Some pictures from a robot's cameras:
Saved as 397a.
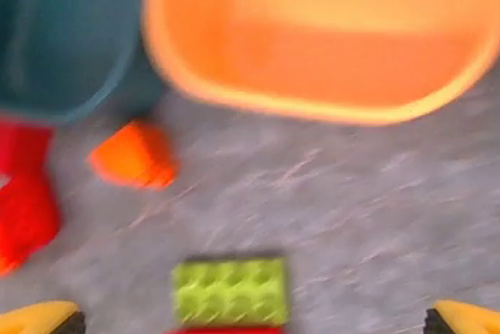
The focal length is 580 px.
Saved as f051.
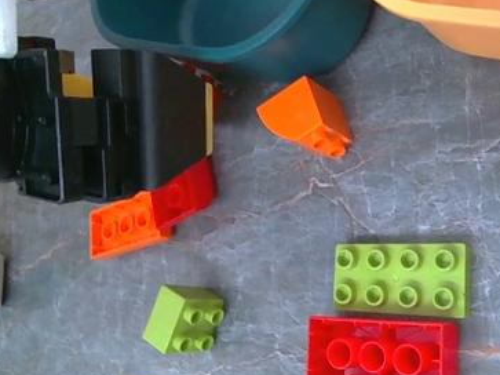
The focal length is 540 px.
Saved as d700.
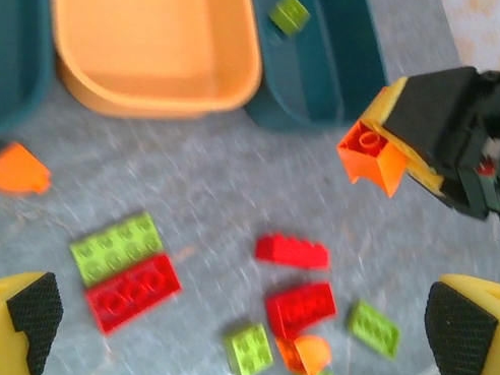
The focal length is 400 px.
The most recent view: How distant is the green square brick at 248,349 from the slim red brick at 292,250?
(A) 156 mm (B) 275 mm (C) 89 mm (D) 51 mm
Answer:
(C) 89 mm
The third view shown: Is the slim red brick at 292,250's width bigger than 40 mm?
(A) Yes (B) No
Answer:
(B) No
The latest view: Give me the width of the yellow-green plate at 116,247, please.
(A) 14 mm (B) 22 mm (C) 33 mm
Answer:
(C) 33 mm
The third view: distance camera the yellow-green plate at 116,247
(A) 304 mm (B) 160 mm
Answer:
(A) 304 mm
